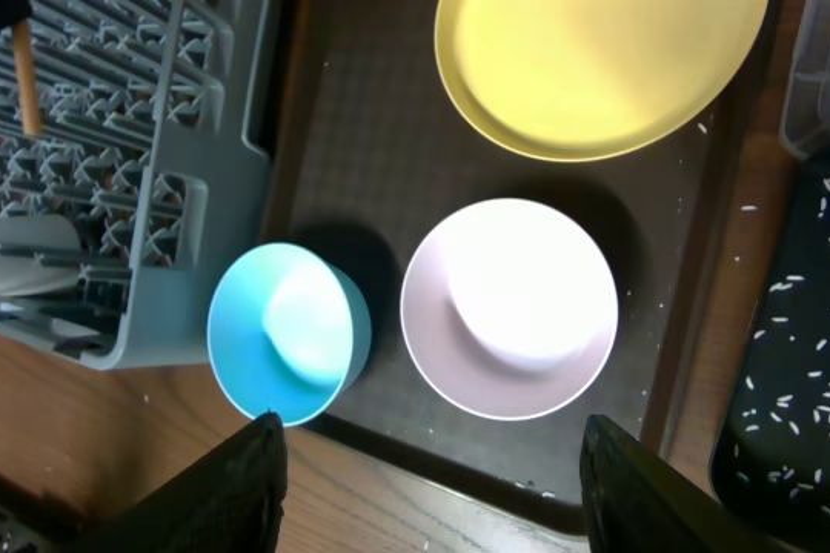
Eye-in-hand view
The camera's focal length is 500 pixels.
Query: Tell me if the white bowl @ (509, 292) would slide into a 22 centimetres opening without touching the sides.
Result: Yes.
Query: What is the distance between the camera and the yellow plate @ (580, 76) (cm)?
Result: ~30.3 centimetres.
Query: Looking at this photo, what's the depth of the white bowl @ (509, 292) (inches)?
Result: ~12.1 inches.
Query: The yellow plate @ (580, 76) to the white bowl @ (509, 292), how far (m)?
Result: ~0.139 metres.
